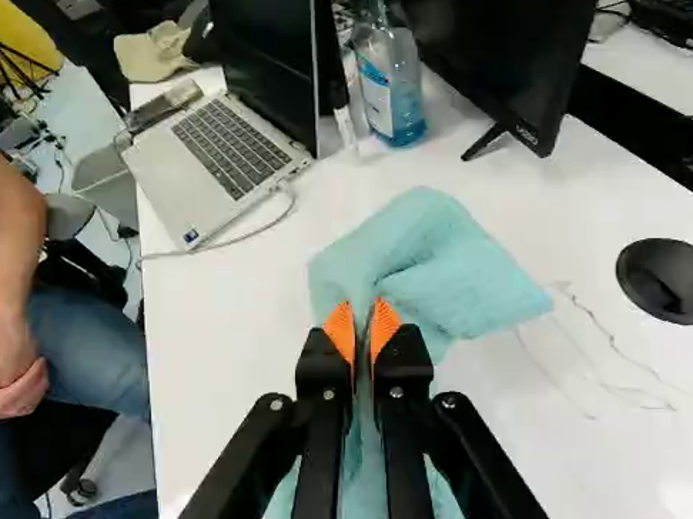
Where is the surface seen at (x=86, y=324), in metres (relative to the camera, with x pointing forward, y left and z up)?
(0.660, 0.490, -0.123)

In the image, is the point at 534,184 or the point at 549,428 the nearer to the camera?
the point at 549,428

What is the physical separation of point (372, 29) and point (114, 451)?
1.418 meters

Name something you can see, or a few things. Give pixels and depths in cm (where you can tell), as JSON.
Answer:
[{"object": "spray bottle", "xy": [389, 79], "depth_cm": 39.5}, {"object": "open laptop", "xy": [226, 137], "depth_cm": 56.7}, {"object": "round black cable cap", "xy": [673, 281]}, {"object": "towel", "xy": [425, 260], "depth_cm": 21.4}, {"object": "monitor", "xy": [489, 17], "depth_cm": 32.7}]

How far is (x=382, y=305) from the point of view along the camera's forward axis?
17.9cm

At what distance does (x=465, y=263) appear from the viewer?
20.6 cm

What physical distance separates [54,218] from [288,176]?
54.5cm

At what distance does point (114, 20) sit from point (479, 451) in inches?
61.04

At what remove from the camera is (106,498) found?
1.069 m

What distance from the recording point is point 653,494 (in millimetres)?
222

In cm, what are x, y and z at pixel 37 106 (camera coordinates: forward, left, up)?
(301.9, 269.5, 134.1)

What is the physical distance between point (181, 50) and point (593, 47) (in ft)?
2.577

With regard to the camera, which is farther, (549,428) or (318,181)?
(318,181)

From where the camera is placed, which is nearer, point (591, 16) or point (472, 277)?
point (472, 277)

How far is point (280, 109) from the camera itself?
52.1 centimetres

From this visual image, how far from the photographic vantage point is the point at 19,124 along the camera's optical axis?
2554 mm

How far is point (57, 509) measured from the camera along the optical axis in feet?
3.489

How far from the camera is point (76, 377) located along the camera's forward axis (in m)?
0.623
